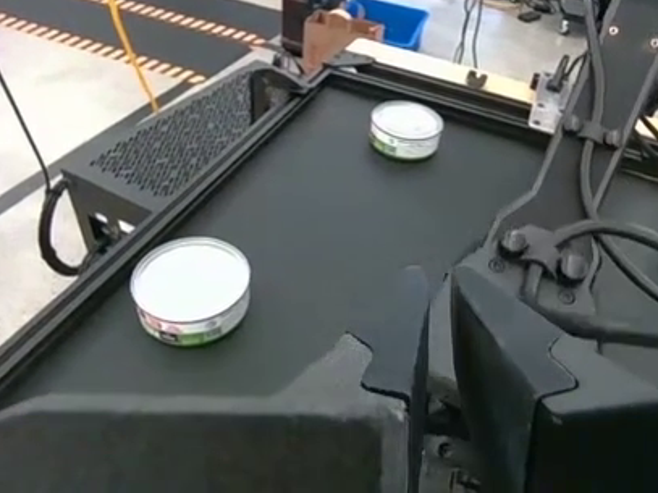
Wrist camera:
my fingertips and the lid at (188,283): how far apart?
The distance from the fingertips to the lid at (188,283) is 33.2 centimeters.

